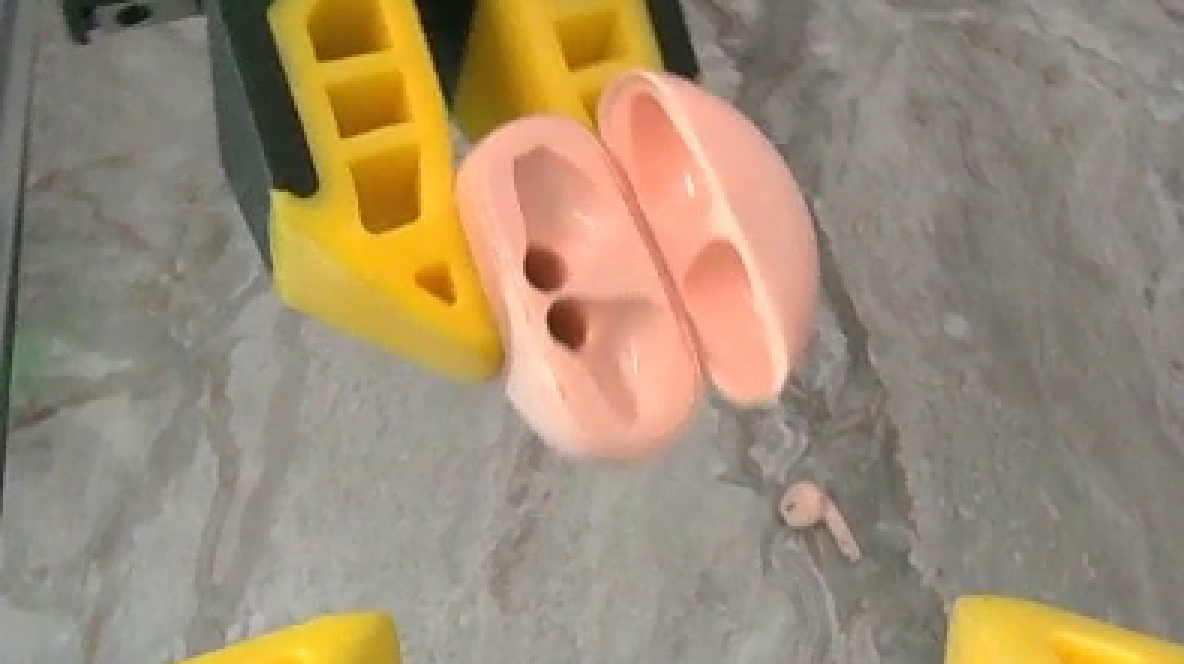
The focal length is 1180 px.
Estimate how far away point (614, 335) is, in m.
0.161
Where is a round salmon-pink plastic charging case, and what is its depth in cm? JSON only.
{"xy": [641, 247], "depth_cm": 16.1}
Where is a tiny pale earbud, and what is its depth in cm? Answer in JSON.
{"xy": [809, 509], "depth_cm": 40.7}
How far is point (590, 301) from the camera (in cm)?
16.0
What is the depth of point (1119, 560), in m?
0.399
